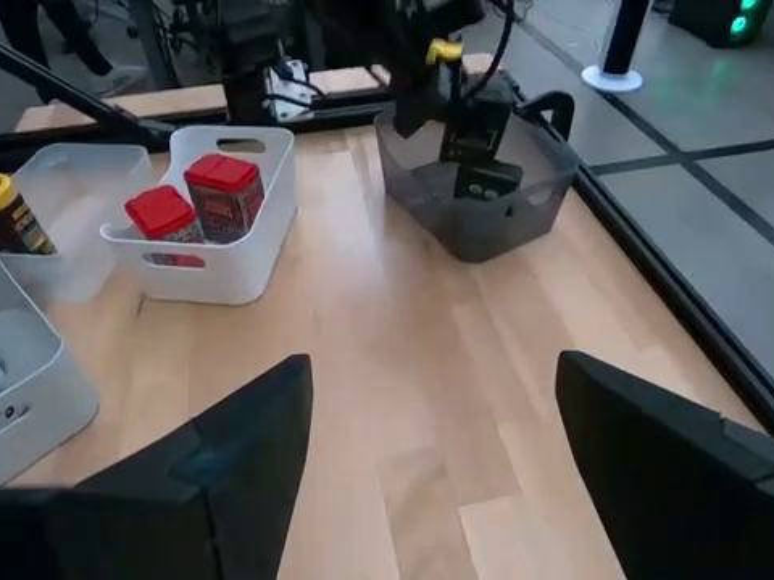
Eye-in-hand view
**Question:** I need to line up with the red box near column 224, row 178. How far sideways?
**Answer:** left 16.0 cm

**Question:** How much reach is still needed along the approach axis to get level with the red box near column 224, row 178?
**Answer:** 40.6 cm

